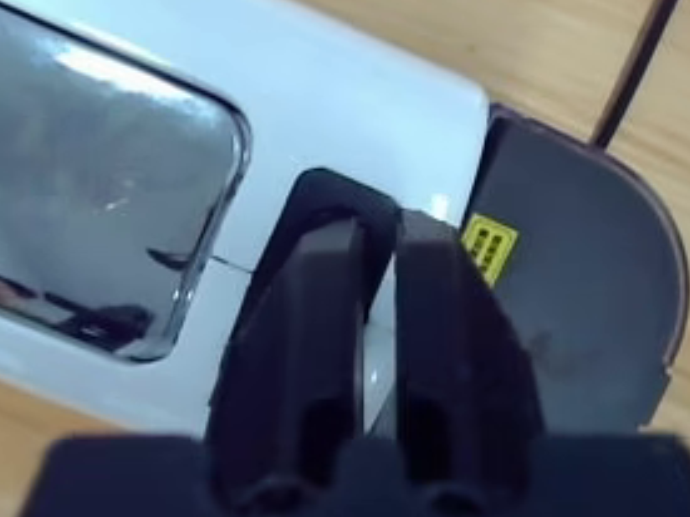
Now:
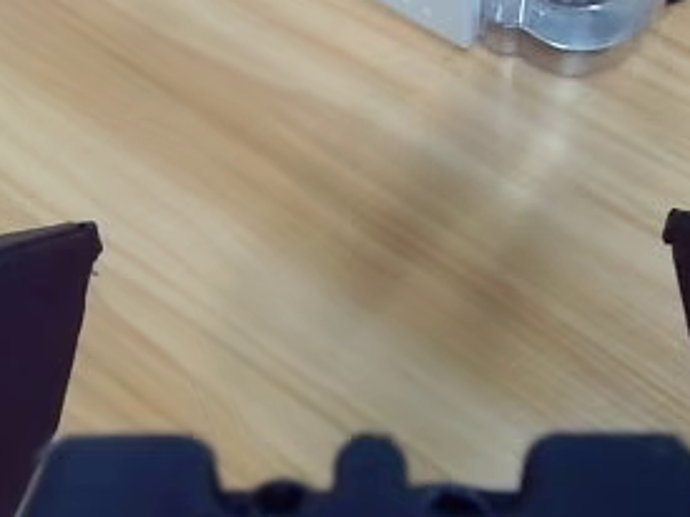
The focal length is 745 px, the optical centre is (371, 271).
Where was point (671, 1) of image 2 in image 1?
hidden
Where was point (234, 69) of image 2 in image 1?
hidden
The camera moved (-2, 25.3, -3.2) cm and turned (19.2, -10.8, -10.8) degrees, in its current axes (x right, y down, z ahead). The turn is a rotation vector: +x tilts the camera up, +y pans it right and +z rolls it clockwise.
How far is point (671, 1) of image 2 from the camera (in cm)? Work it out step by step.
Match in image 1: hidden, so can't triangulate
Depth ≈ 34.7 cm
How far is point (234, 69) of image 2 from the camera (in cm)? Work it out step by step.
Match in image 1: hidden, so can't triangulate
Depth ≈ 37.3 cm
